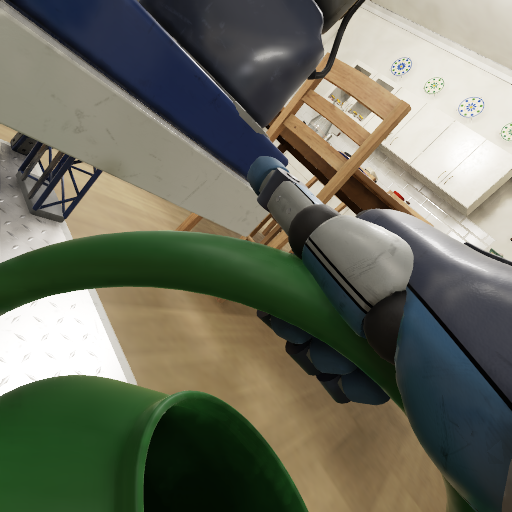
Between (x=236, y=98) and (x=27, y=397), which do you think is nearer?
(x=27, y=397)

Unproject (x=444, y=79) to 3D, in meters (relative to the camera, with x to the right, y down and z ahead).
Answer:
(2.342, -2.193, 4.289)

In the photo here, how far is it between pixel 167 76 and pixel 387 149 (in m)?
4.468

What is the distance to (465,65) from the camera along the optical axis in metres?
4.199

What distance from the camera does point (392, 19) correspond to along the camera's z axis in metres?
4.766

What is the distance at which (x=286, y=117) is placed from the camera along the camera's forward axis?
1361 mm

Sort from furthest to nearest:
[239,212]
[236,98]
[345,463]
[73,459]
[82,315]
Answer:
[345,463] → [82,315] → [239,212] → [236,98] → [73,459]

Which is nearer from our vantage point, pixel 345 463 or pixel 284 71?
pixel 284 71

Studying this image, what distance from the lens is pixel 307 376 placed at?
142.8 cm

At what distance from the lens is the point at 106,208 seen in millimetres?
1240

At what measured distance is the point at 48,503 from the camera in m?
0.111

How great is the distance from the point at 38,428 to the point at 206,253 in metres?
0.099

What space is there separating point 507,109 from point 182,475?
498.9 cm

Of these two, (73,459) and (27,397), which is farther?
(27,397)

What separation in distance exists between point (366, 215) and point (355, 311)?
0.043 m

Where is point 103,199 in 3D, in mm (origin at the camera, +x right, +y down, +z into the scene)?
(-564, -209, 1276)

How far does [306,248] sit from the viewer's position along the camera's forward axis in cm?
9.8

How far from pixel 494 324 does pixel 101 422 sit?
134 millimetres

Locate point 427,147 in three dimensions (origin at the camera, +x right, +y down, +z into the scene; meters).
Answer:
(1.955, -1.237, 3.935)

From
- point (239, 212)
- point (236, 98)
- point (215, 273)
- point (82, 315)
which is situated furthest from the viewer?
point (82, 315)

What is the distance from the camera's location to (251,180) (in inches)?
5.43

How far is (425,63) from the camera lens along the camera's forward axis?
4.445 meters

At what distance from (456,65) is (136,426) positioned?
5396 mm
